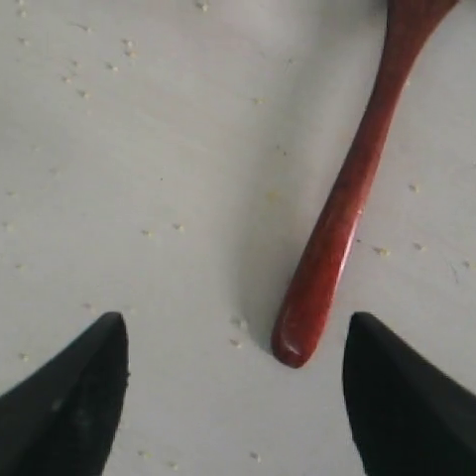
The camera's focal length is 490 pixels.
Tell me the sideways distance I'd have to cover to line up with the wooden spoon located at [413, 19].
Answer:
right 5.9 cm
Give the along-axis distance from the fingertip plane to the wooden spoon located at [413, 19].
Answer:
7.4 cm
